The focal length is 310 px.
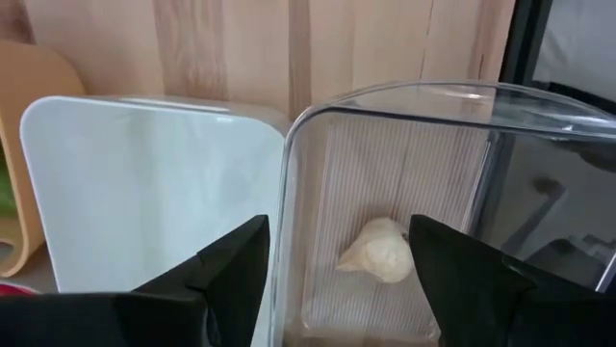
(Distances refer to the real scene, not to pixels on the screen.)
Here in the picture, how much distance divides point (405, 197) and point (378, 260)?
0.055 m

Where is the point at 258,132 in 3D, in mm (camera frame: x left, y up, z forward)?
(26, 21, 152)

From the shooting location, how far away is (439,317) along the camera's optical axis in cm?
8.7

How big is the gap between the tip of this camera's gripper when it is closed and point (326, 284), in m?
0.189

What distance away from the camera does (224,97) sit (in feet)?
0.740

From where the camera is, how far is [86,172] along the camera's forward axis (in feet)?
0.557

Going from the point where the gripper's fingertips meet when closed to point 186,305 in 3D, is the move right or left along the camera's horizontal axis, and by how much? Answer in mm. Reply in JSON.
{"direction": "left", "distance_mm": 31}

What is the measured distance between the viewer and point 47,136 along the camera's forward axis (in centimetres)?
15.5

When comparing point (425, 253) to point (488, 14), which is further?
point (488, 14)

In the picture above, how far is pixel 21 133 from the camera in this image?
0.501 feet

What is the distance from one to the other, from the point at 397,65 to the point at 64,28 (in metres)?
0.231

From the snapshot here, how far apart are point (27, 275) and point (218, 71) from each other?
0.180m

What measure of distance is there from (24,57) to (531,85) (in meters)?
0.322

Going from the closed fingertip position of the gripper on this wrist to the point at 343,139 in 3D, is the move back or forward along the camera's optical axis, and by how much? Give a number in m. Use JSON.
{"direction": "forward", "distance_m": 0.122}

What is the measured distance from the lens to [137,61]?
21.9 centimetres

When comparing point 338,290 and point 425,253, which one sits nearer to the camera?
point 425,253

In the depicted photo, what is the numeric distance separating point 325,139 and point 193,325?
7.43 inches

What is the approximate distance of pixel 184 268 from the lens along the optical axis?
0.225 feet

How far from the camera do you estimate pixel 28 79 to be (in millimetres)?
173

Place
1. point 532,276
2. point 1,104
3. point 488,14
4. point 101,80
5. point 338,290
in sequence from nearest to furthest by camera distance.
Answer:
point 532,276 → point 1,104 → point 488,14 → point 101,80 → point 338,290

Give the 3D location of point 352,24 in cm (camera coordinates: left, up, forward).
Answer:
(-2.7, 10.0, 20.4)

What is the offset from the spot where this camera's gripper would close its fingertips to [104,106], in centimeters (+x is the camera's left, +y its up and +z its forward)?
(11.2, 5.4, 4.4)

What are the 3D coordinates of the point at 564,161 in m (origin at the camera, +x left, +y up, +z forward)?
(-0.187, 0.011, 0.227)

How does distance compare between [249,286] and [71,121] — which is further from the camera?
[71,121]

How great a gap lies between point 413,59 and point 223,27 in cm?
13.0

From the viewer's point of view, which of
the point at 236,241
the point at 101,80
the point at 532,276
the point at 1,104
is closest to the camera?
the point at 532,276

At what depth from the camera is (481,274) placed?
68 millimetres
